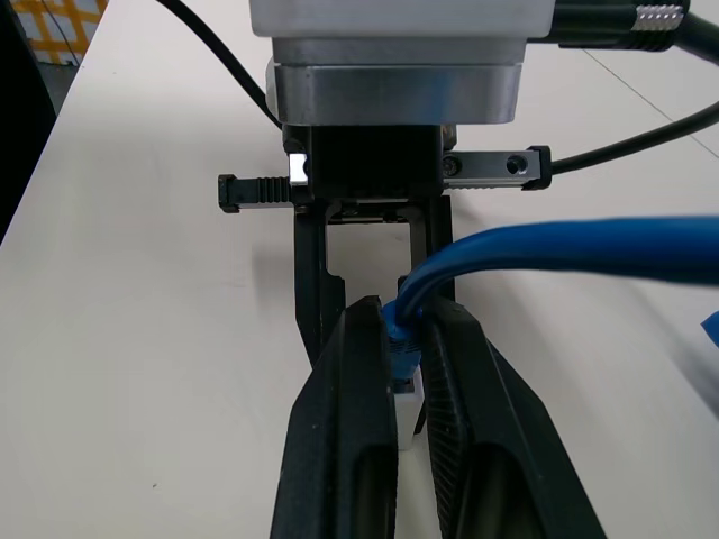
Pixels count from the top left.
The difference in camera distance, the point at (645, 390) minus the point at (445, 492), is 12.3 centimetres.
Measured in 3D, the distance from the point at (169, 284) to the point at (206, 273) is 1.7 centimetres.
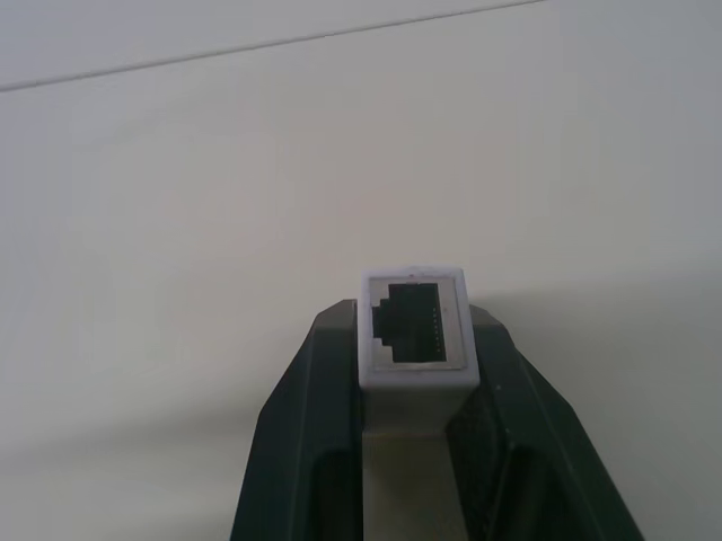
Measured in 3D, the distance from the point at (456, 313) to the point at (472, 512) is 3.1 centimetres.
